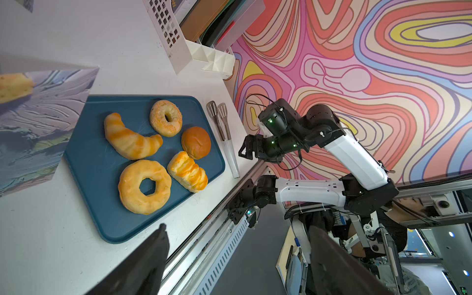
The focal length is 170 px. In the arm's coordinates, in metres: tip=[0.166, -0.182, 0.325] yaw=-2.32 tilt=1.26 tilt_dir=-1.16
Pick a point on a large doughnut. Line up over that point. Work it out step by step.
Large doughnut: pixel (141, 204)
Where the gripper would land: (83, 255)
Gap right in the picture ≈ 0.050 m
Gap up in the picture ≈ 0.080 m
Picture right, in the arm's axes = (cos(yaw), sin(yaw)) = (cos(-2.32), sin(-2.32)) = (-0.681, -0.732)
Picture up, in the arm's axes = (-sin(yaw), cos(yaw)) = (0.732, -0.681)
Move = gap right * picture right + gap up * picture up = 0.050 * (-0.681, -0.732) + 0.080 * (0.732, -0.681) = (0.025, -0.091) m
Target = tip + move = (0.166, -0.182) + (0.025, -0.091) = (0.191, -0.273) m
Length of the move = sqrt(0.025^2 + (-0.091)^2) = 0.094 m
Lined up before moving (within 0.02 m)? 0.094 >= 0.02, so no
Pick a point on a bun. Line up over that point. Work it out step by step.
Bun: pixel (195, 140)
Where the gripper would land: (83, 255)
Gap right in the picture ≈ 0.139 m
Gap up in the picture ≈ 0.262 m
Picture right, in the arm's axes = (cos(yaw), sin(yaw)) = (cos(-2.32), sin(-2.32)) = (-0.681, -0.732)
Picture up, in the arm's axes = (-sin(yaw), cos(yaw)) = (0.732, -0.681)
Move = gap right * picture right + gap up * picture up = 0.139 * (-0.681, -0.732) + 0.262 * (0.732, -0.681) = (0.097, -0.280) m
Target = tip + move = (0.166, -0.182) + (0.097, -0.280) = (0.263, -0.462) m
Length of the move = sqrt(0.097^2 + (-0.280)^2) = 0.296 m
Lined up before moving (within 0.02 m)? 0.296 >= 0.02, so no
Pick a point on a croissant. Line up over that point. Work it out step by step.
Croissant: pixel (133, 145)
Where the gripper would land: (83, 255)
Gap right in the picture ≈ -0.001 m
Gap up in the picture ≈ 0.176 m
Picture right, in the arm's axes = (cos(yaw), sin(yaw)) = (cos(-2.32), sin(-2.32)) = (-0.681, -0.732)
Picture up, in the arm's axes = (-sin(yaw), cos(yaw)) = (0.732, -0.681)
Move = gap right * picture right + gap up * picture up = -0.001 * (-0.681, -0.732) + 0.176 * (0.732, -0.681) = (0.130, -0.119) m
Target = tip + move = (0.166, -0.182) + (0.130, -0.119) = (0.296, -0.301) m
Length of the move = sqrt(0.130^2 + (-0.119)^2) = 0.176 m
Lined up before moving (within 0.02 m)? 0.176 >= 0.02, so no
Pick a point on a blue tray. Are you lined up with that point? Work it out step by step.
Blue tray: pixel (97, 165)
Where the gripper would land: (83, 255)
Gap right in the picture ≈ -0.035 m, after correcting for the viewing angle (in raw pixels, the point is right of the landing spot)
Gap up in the picture ≈ 0.133 m
Picture right, in the arm's axes = (cos(yaw), sin(yaw)) = (cos(-2.32), sin(-2.32)) = (-0.681, -0.732)
Picture up, in the arm's axes = (-sin(yaw), cos(yaw)) = (0.732, -0.681)
Move = gap right * picture right + gap up * picture up = -0.035 * (-0.681, -0.732) + 0.133 * (0.732, -0.681) = (0.121, -0.065) m
Target = tip + move = (0.166, -0.182) + (0.121, -0.065) = (0.287, -0.247) m
Length of the move = sqrt(0.121^2 + (-0.065)^2) = 0.137 m
Lined up (within 0.02 m)? 0.137 >= 0.02, so no
